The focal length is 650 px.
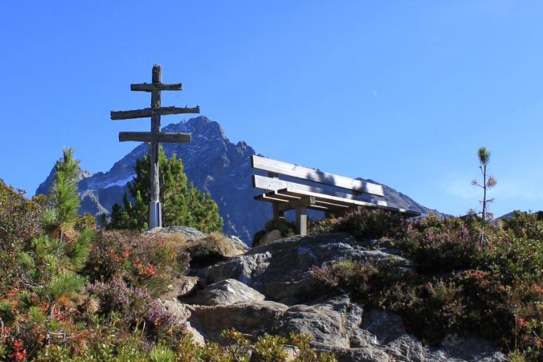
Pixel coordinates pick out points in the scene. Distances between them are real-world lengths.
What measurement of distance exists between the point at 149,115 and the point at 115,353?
44.1ft

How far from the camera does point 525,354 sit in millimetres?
8535

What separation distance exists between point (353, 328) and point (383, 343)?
1.55 feet

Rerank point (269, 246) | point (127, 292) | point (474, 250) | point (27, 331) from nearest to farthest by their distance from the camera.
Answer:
point (27, 331) < point (127, 292) < point (474, 250) < point (269, 246)

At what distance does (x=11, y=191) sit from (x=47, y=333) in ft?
11.1

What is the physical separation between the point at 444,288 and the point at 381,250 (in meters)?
2.16

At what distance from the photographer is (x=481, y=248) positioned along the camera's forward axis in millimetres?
10690

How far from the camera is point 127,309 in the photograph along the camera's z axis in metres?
8.58

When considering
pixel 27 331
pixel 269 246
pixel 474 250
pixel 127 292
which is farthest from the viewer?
pixel 269 246

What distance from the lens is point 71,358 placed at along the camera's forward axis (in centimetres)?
640

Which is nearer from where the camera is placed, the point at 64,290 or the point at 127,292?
the point at 64,290

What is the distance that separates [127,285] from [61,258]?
7.60 ft

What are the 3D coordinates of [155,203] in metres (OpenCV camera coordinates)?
(-3.35, 0.65, 18.73)

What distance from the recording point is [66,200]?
7.69 metres

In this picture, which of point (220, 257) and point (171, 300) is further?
point (220, 257)

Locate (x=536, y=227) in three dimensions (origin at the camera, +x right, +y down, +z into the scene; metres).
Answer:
(5.00, 0.88, 12.68)

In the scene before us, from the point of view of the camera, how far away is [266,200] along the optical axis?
16.1 metres

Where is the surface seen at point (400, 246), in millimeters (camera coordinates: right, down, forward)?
(2240, 1144, 11565)

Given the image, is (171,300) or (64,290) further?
(171,300)

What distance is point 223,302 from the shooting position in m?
10.1

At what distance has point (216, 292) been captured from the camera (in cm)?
1047

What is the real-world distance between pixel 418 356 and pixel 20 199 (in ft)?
19.6

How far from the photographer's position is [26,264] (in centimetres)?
755
